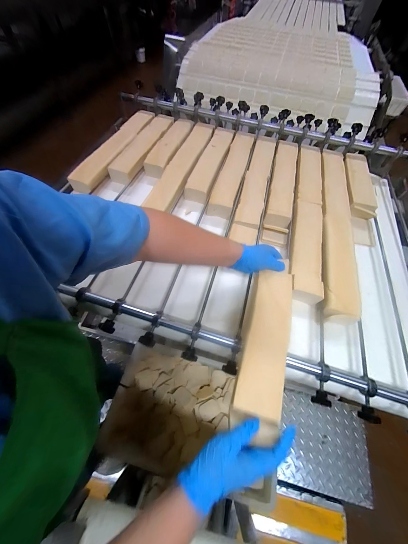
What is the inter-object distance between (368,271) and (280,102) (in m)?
1.15

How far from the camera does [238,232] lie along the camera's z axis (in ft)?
2.01

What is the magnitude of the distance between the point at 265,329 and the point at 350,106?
1380mm

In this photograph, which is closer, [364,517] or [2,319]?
[2,319]

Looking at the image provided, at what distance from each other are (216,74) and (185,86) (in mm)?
277

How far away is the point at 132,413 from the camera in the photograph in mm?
879

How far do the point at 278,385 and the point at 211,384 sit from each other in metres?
0.62

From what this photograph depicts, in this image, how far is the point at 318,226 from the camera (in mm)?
626

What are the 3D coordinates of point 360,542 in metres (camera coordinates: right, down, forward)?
(0.899, 1.555, 1.189)

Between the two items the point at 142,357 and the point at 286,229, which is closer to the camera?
the point at 286,229

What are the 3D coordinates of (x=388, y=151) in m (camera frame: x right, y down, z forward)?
(0.691, -0.452, 0.770)

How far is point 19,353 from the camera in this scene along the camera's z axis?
0.643 ft

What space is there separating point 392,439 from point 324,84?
7.535 ft

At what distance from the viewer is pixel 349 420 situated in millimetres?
1196

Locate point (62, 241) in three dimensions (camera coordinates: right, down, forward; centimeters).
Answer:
(-15.2, -3.2, 21.9)

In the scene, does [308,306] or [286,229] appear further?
[286,229]

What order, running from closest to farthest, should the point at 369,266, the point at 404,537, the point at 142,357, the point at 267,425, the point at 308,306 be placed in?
1. the point at 267,425
2. the point at 308,306
3. the point at 369,266
4. the point at 142,357
5. the point at 404,537

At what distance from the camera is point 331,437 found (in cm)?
115.4

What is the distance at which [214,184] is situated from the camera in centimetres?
69.3

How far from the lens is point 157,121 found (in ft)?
2.82

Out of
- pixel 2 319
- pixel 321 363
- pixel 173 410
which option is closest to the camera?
pixel 2 319

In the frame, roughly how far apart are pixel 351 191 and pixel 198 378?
940 millimetres

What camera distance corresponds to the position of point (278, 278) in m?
0.47
